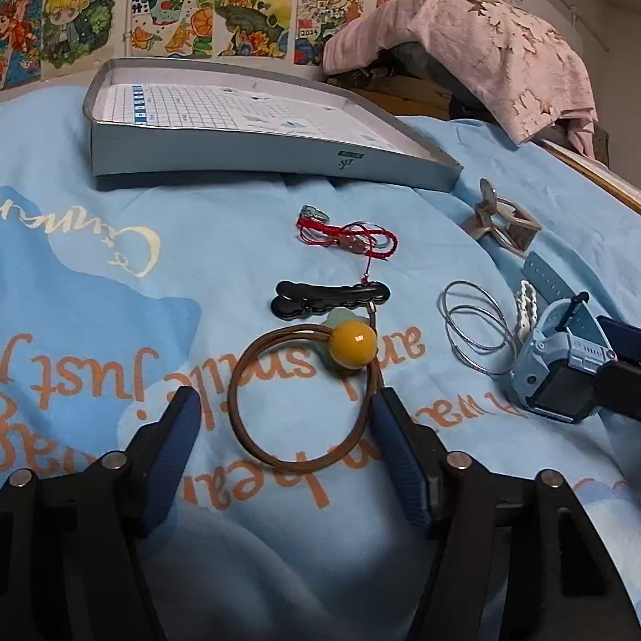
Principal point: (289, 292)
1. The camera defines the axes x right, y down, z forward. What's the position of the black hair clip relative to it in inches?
(0.2, -0.1, 5.6)
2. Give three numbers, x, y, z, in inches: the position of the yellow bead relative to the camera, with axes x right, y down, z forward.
(0.9, 0.4, 4.5)
